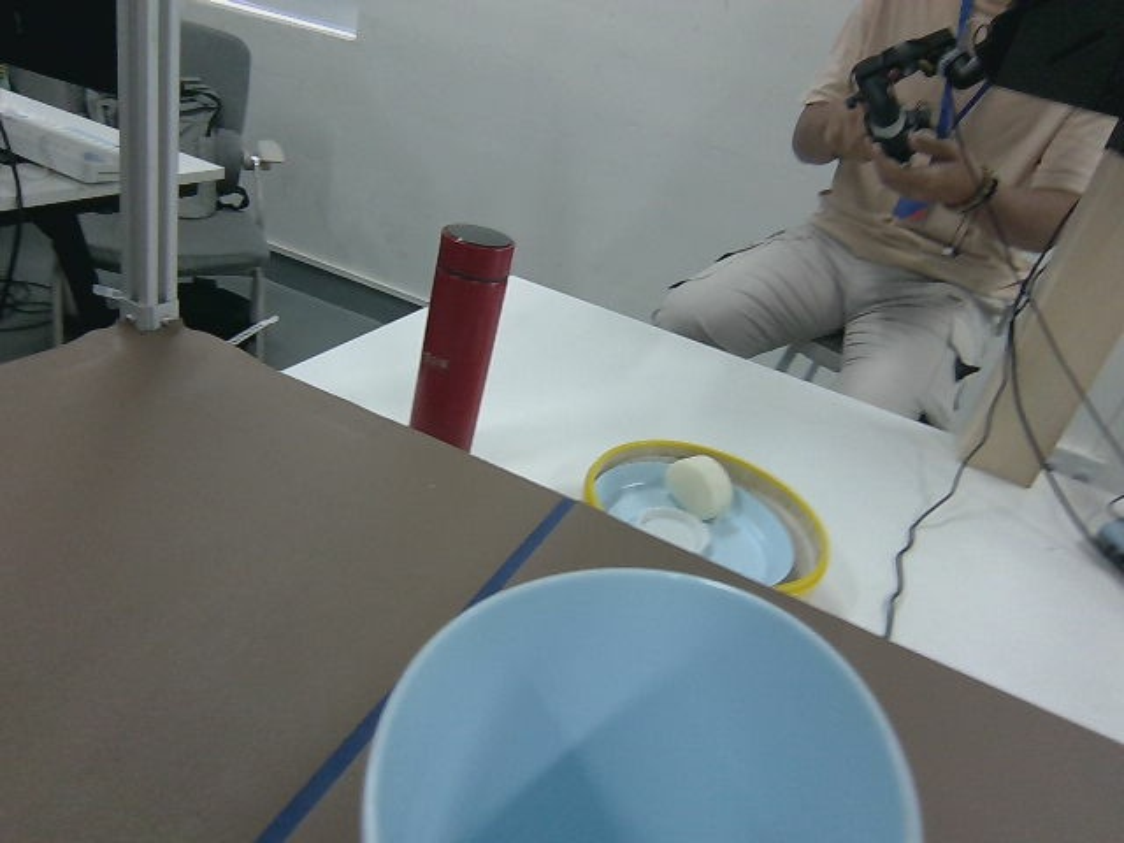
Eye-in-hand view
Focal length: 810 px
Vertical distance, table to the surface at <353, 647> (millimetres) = 0
